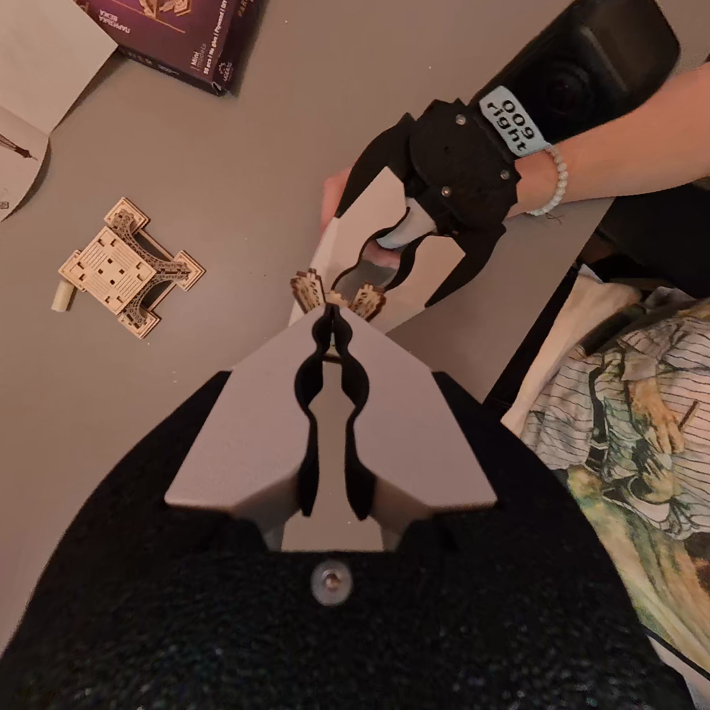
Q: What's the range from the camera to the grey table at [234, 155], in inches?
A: About 10.8 in.
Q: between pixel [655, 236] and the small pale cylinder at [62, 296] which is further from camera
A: Farther: pixel [655, 236]
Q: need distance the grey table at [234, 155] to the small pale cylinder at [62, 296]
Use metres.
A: They're about 0.184 m apart.
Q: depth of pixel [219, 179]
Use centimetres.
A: Approximately 27.6 cm.
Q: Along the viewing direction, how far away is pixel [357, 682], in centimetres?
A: Close to 4.2 cm.
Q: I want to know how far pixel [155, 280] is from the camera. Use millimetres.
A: Around 265 mm.
